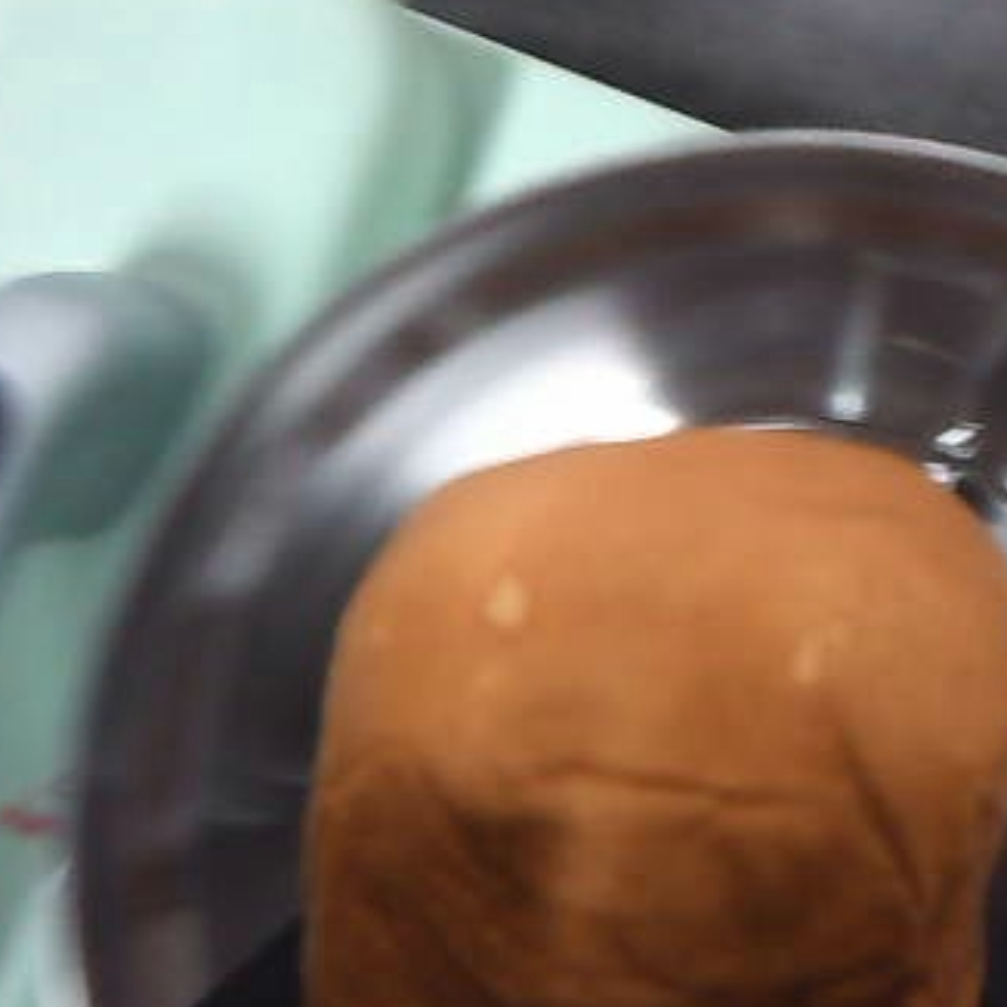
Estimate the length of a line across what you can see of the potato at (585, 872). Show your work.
True size ≈ 4.2 cm
Opposite edges: (304, 872), (993, 872)
Size in pixels = 993 − 304 = 689 px
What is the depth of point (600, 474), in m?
0.088
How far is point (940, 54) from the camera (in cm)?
27.9
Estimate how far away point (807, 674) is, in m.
0.078
